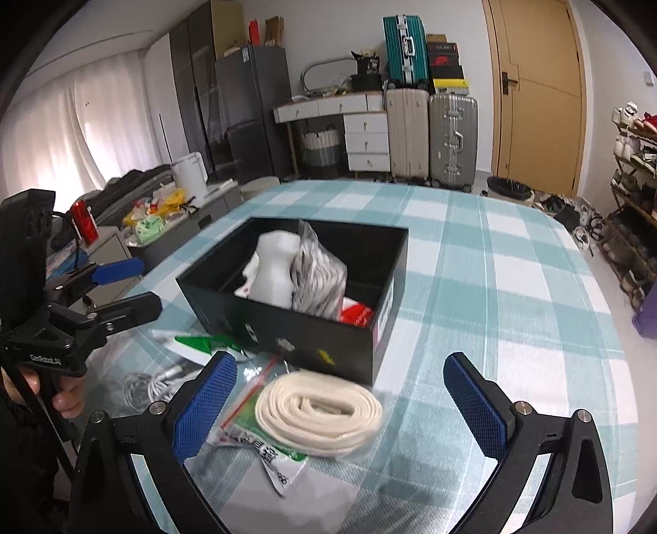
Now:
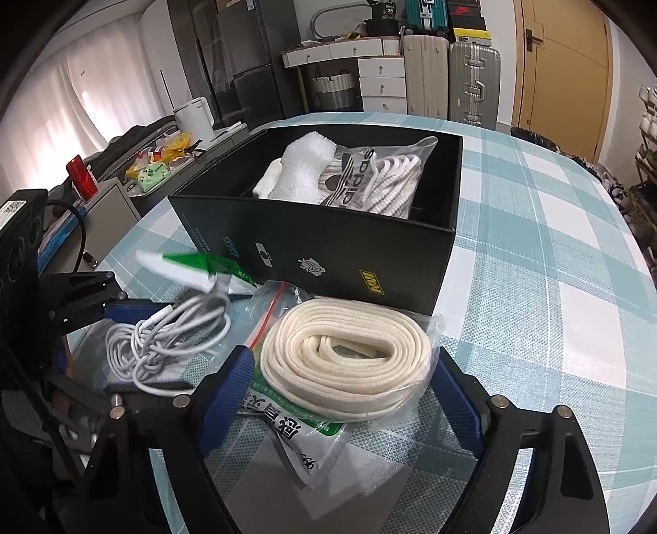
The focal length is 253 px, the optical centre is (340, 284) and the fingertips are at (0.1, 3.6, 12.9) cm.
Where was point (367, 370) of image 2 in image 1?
[336, 422]
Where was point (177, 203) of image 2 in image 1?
[182, 285]
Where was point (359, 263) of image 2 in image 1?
[317, 346]
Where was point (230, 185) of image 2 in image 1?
[223, 267]
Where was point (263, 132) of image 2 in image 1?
[245, 223]
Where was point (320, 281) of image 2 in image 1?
[292, 354]
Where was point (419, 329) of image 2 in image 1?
[371, 395]
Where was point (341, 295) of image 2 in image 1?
[311, 367]
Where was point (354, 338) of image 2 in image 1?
[326, 401]
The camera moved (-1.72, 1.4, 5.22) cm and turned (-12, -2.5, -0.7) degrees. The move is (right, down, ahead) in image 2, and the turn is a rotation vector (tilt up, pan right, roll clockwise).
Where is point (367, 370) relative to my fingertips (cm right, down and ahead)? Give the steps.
Match in image 1: (336, 422)
Lens distortion: too large to triangulate
Estimated depth ≈ 9.9 cm
Right of the camera = (x − centre x) × depth ÷ focal length = (367 − 340) × 9.9 ÷ 253 = 1.1 cm
Down from the camera = (y − centre y) × depth ÷ focal length = (370 − 284) × 9.9 ÷ 253 = 3.4 cm
From the fingertips = (right, down, depth) − fingertips = (1.1, 3.4, 9.9) − (0.1, 3.6, 12.9) = (1.0, -0.2, -3.0) cm
Is that point where the fingertips would close? maybe
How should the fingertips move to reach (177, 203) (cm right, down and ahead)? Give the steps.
Match in image 1: (182, 285)
Lens distortion: too large to triangulate
Estimated depth ≈ 13.5 cm
Right of the camera ≈ -10.8 cm
Down from the camera ≈ -5.4 cm
From the fingertips = (right, down, depth) − fingertips = (-10.8, -5.4, 13.5) − (0.1, 3.6, 12.9) = (-10.9, -9.0, 0.6) cm
Is that point where the fingertips would close? no
